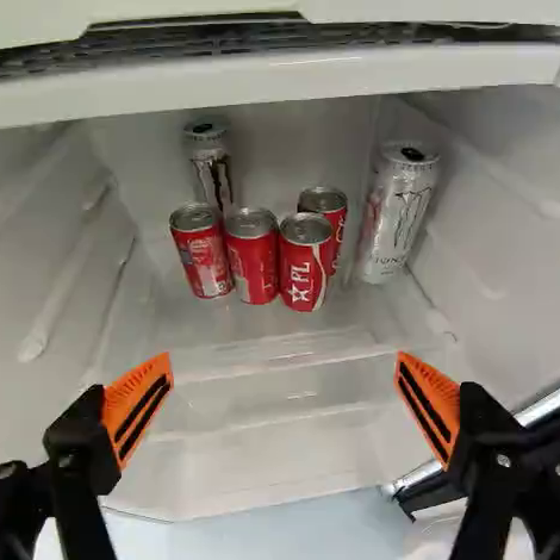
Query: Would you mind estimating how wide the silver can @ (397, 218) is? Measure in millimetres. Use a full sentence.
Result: The silver can @ (397, 218) has a width of 58 mm.
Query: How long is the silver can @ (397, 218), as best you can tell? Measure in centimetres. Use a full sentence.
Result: The estimate for the length of the silver can @ (397, 218) is 15.7 cm.
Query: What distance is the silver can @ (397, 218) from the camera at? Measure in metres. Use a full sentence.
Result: The silver can @ (397, 218) lies at roughly 0.296 m from the camera.
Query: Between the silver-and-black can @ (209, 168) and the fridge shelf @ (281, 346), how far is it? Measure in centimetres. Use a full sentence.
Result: The vector from the fridge shelf @ (281, 346) to the silver-and-black can @ (209, 168) has a length of 31.1 cm.
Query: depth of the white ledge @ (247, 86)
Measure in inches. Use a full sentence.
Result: Measured from the camera, the white ledge @ (247, 86) is 4.9 in away.
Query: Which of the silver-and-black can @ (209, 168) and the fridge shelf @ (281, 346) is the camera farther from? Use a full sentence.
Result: Of the silver-and-black can @ (209, 168) and the fridge shelf @ (281, 346), the more distant from the viewpoint is the fridge shelf.
